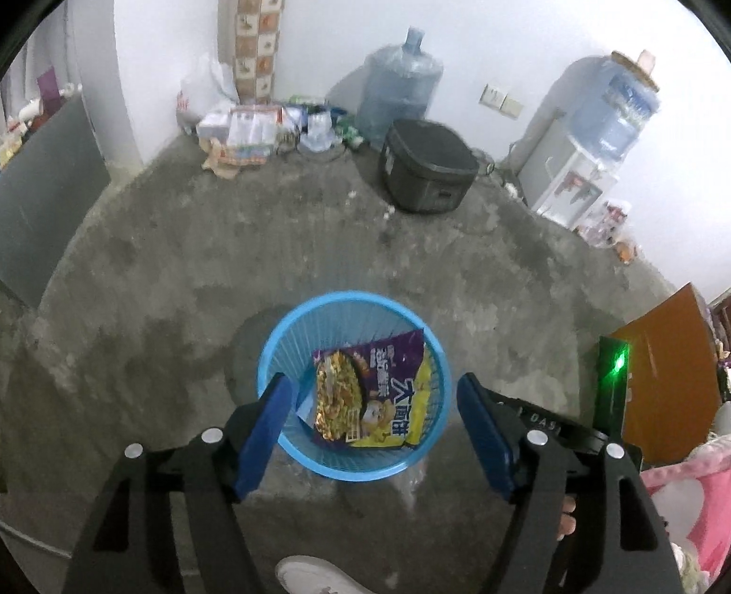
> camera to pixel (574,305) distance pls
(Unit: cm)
Around 83.9 centimeters
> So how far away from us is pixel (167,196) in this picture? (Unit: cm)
Around 71.8 centimeters
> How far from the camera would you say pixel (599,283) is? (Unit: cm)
Around 95.7 centimeters
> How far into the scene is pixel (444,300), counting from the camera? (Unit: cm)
Around 71.9 centimeters
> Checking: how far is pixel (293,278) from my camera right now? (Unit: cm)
Around 66.1 centimeters
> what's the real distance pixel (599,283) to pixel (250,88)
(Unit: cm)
Around 169.0 centimeters
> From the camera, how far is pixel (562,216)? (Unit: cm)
Around 104.2 centimeters
